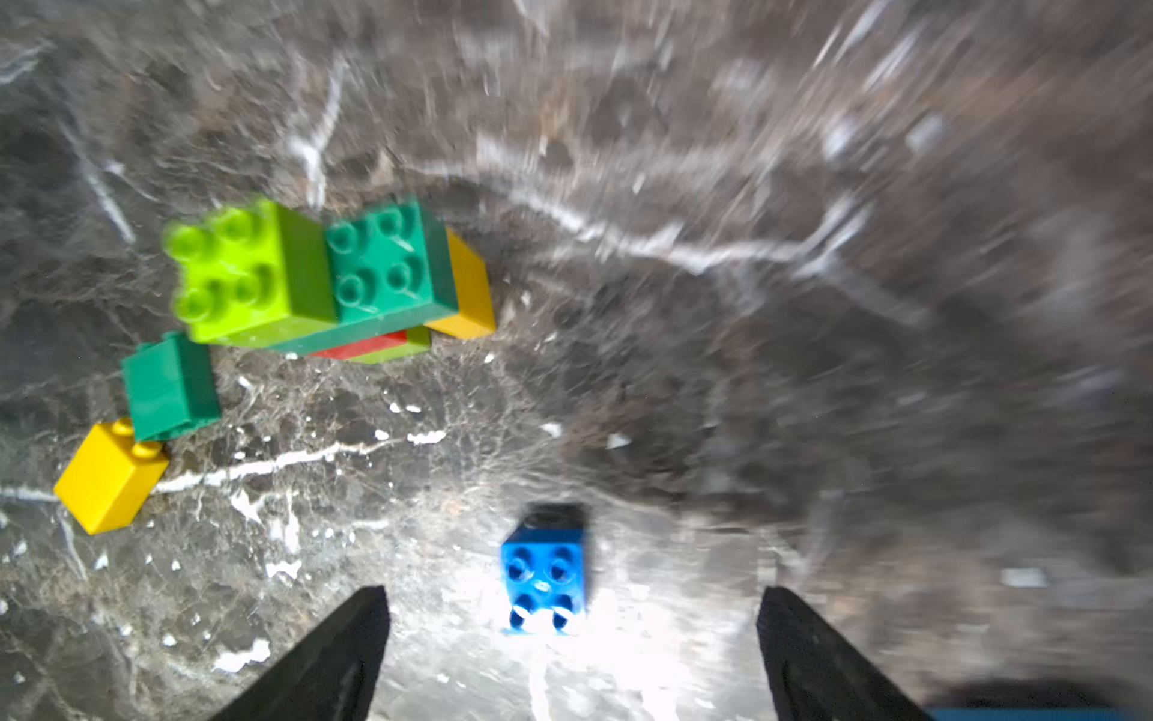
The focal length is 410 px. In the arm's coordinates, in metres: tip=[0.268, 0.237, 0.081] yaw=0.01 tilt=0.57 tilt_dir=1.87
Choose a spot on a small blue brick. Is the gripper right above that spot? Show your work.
Small blue brick: at (544, 572)
Spot straight below the gripper: (605, 514)
Gap right in the picture: about -0.020 m
Gap up in the picture: about -0.016 m
Picture right, in the arm's axes = (cos(yaw), sin(yaw)) = (cos(0.01), sin(0.01)) = (1.000, 0.010)
Picture up, in the arm's axes = (-sin(yaw), cos(yaw)) = (-0.010, 1.000)
Move = gap right * picture right + gap up * picture up = -0.020 * (1.000, 0.010) + (-0.016) * (-0.010, 1.000) = (-0.020, -0.016) m
Goal = tip + move = (0.268, 0.237) + (-0.020, -0.016) = (0.248, 0.221) m
Distance to move = sqrt((-0.020)^2 + (-0.016)^2) = 0.026 m
Lined up (within 0.02 m)? 0.026 >= 0.02, so no
